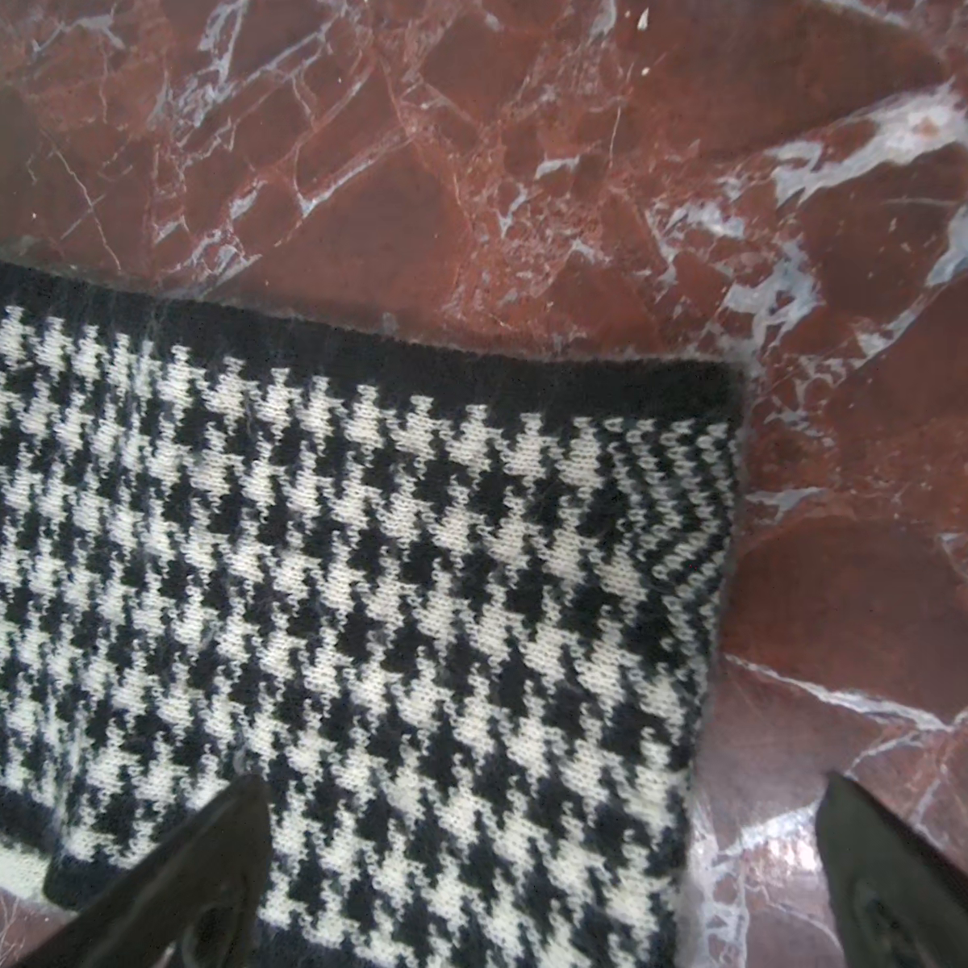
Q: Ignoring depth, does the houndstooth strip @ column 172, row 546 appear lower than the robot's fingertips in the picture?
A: no
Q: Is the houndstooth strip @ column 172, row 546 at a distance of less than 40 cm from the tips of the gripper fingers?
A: yes
